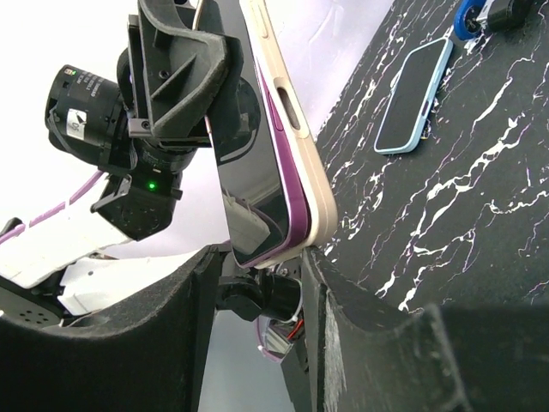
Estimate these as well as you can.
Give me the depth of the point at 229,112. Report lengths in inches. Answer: roughly 7.1 in
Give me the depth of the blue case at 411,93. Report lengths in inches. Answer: roughly 18.5 in
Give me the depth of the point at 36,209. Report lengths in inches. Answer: roughly 27.1 in
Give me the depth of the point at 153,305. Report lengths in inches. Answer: roughly 3.3 in
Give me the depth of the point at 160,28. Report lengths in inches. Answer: roughly 8.5 in
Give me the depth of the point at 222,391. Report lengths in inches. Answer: roughly 26.4 in
